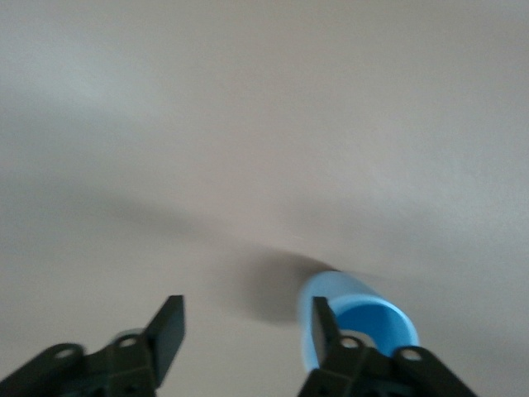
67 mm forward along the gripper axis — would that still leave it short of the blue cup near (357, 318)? yes
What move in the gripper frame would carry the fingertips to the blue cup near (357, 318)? right 86 mm, down 43 mm and forward 99 mm
